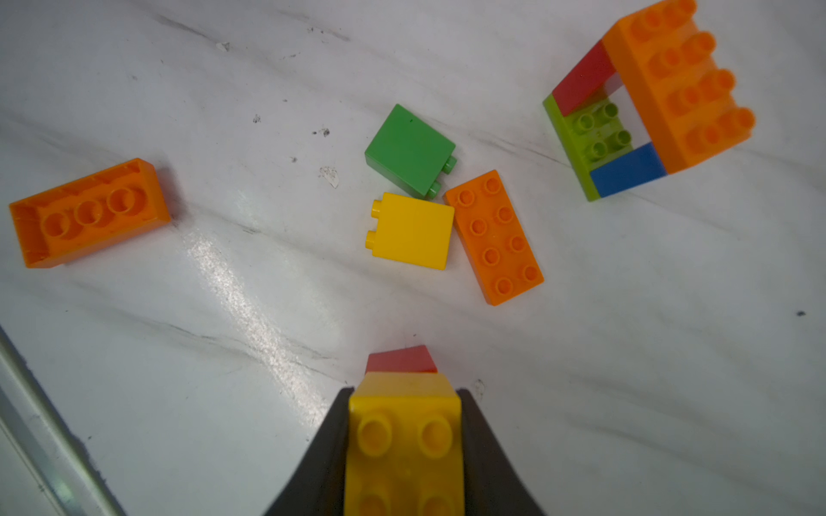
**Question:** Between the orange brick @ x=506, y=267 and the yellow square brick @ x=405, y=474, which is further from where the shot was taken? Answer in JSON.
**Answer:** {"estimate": "orange brick"}

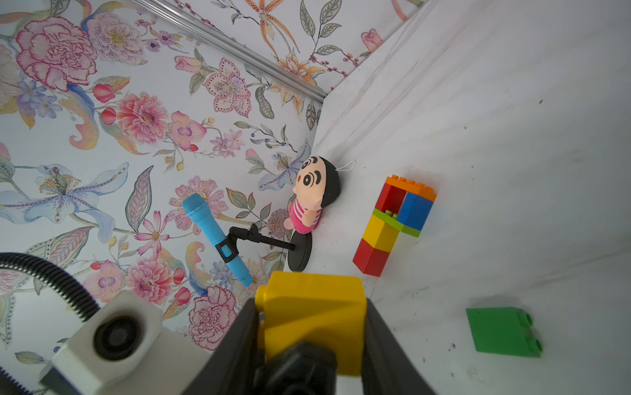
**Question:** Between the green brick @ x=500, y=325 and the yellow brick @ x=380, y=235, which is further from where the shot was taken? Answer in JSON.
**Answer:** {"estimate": "yellow brick"}

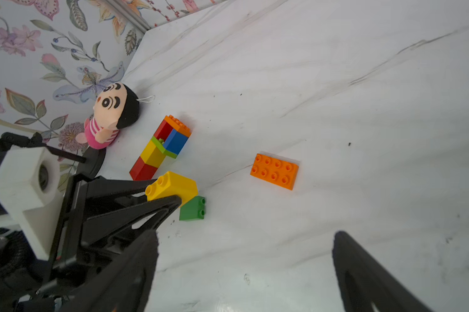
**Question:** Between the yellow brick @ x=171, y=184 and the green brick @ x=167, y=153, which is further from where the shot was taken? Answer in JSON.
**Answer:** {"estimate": "green brick"}

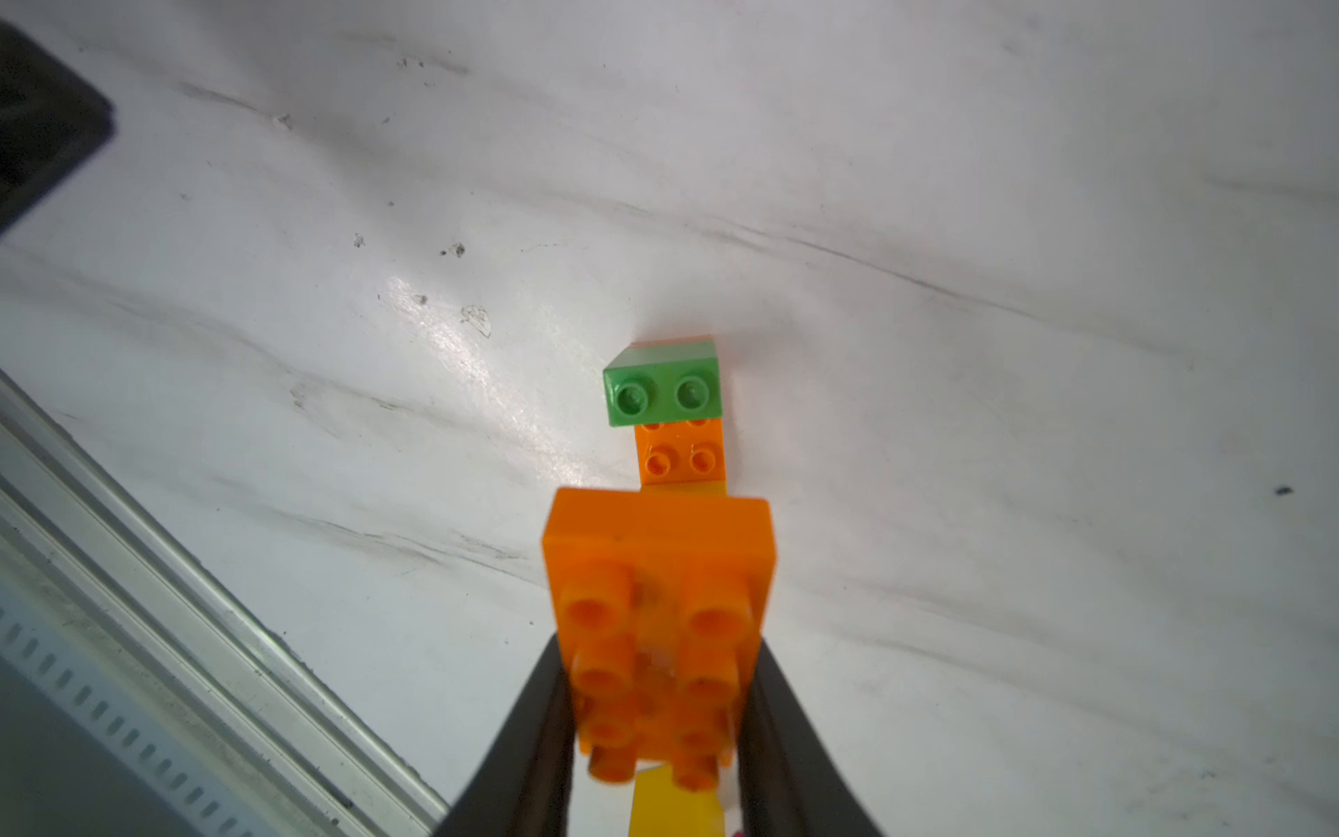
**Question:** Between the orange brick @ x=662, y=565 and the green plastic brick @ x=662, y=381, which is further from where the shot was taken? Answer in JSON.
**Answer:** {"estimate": "green plastic brick"}

